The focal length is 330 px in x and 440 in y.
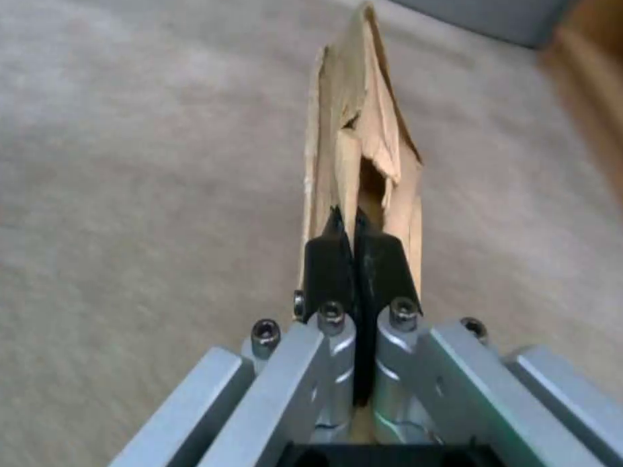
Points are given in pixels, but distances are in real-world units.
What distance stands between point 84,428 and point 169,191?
0.155 metres

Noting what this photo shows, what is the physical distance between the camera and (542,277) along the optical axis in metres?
0.391

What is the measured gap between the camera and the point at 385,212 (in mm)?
146

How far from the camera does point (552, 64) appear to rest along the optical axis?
68.7 centimetres

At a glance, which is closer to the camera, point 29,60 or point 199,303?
point 199,303

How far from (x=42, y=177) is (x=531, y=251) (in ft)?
1.719

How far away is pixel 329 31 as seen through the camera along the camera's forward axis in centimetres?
51.5

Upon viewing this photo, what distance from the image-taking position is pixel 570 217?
466 mm

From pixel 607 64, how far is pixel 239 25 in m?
0.694

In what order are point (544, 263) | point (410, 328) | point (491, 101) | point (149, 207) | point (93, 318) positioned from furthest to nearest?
point (491, 101)
point (544, 263)
point (149, 207)
point (93, 318)
point (410, 328)

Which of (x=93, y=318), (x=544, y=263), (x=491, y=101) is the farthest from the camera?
(x=491, y=101)

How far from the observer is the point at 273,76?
41.8cm

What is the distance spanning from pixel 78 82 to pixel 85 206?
124 mm

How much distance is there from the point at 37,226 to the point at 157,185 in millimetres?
90

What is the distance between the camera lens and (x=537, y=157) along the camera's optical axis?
0.516 meters

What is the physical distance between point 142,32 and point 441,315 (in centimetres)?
41.8

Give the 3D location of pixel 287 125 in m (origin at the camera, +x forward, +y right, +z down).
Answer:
(0.383, -0.027, -0.095)

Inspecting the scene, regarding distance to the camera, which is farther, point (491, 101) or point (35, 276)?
point (491, 101)

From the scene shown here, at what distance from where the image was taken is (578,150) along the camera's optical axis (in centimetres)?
56.4

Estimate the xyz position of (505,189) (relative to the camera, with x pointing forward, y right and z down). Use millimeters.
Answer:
(453, 273, -46)

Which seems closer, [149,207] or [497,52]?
[149,207]

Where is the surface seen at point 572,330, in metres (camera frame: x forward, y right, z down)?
(0.363, 0.295, 0.082)

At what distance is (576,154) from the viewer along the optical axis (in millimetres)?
558
